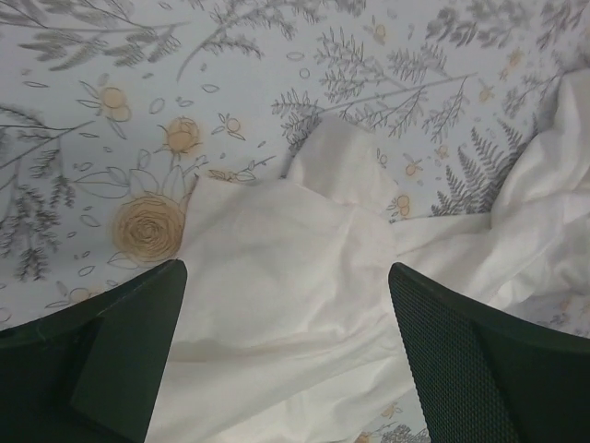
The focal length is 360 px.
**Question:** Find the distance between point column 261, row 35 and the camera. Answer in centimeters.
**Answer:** 20.6

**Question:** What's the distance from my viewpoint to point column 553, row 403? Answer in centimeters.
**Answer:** 5.8

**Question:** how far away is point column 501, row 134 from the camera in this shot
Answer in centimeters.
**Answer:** 29.8

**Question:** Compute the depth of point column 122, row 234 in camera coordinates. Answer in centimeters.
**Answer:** 19.9

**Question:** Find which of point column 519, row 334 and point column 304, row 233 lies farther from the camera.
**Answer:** point column 304, row 233

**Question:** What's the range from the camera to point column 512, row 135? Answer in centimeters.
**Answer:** 30.3

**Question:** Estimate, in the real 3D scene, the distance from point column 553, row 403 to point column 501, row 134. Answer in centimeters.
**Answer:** 29.5

